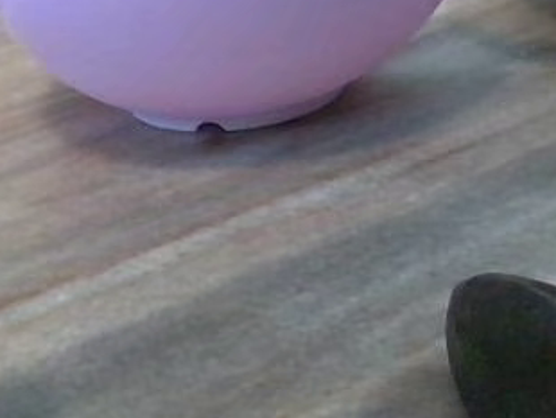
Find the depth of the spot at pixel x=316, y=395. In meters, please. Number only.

0.106

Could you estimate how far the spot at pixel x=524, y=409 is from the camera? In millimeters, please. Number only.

86

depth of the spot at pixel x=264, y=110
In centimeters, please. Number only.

18.8

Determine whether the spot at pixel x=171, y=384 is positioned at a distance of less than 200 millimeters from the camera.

yes

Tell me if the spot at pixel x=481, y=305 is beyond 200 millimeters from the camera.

no

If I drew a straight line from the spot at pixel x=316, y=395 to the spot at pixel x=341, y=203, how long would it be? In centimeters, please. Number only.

5.8

